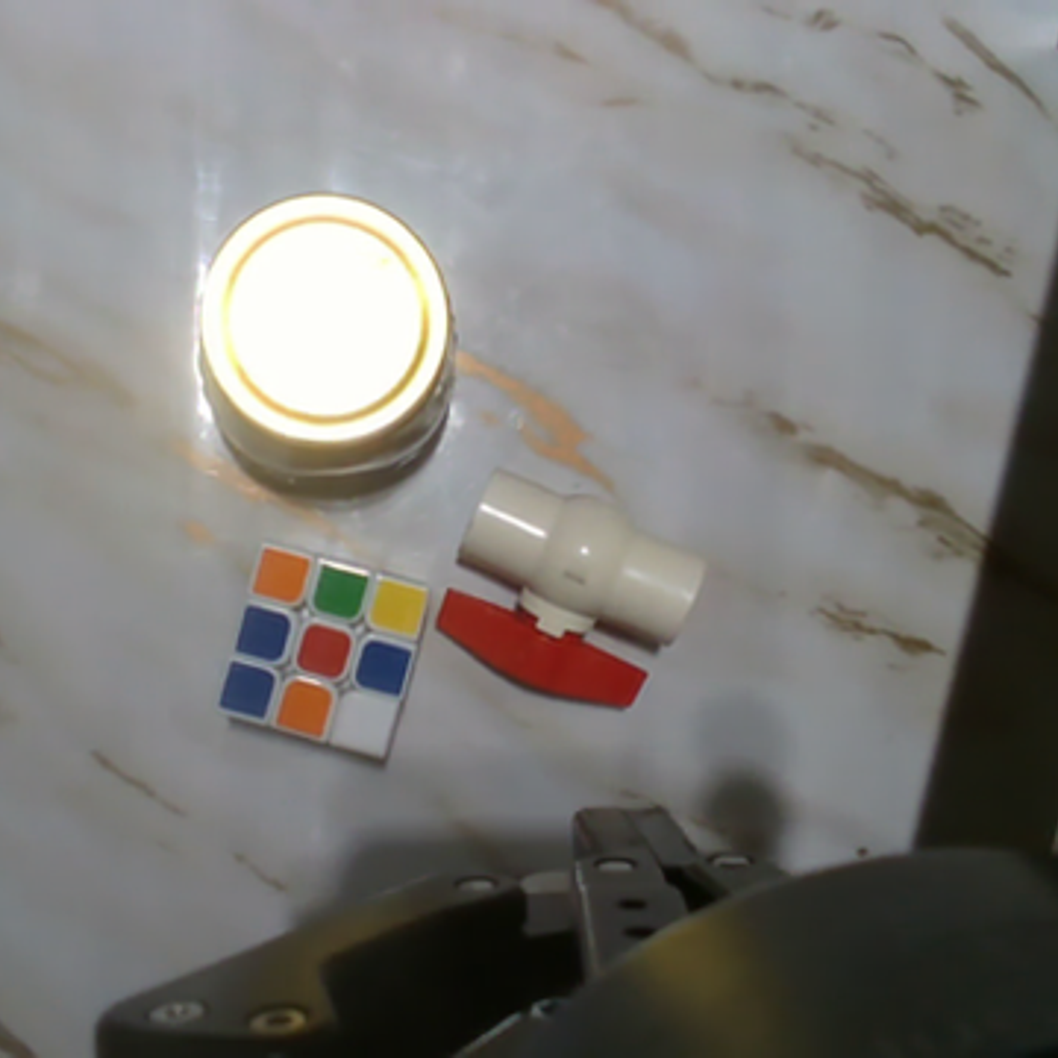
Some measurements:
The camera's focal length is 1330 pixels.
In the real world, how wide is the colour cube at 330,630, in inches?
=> 2.1 inches
